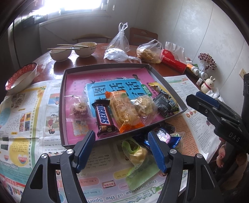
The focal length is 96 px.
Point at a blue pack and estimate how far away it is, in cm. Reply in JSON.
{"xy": [163, 137], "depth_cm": 15.8}
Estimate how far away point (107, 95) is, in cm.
21.7
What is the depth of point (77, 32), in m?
0.82
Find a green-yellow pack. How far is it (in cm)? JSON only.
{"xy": [137, 154], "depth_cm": 14.2}
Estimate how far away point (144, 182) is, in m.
0.14
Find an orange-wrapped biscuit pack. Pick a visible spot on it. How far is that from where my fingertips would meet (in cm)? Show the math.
Where the fingertips would meet: pixel (122, 132), depth ~ 13.1 cm
Orange-wrapped biscuit pack: pixel (124, 111), depth ~ 18.2 cm
Forward = object depth - fingertip depth = 18.2 - 13.1 = 5.1 cm
Right of the fingertips ~ 0.4 cm
Down from the fingertips ~ -2.7 cm
Distance = sqrt(forward**2 + right**2 + down**2) = sqrt(5.1**2 + 0.4**2 + (-2.7)**2) = 5.8 cm
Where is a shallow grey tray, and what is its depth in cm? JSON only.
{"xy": [65, 100], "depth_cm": 20.3}
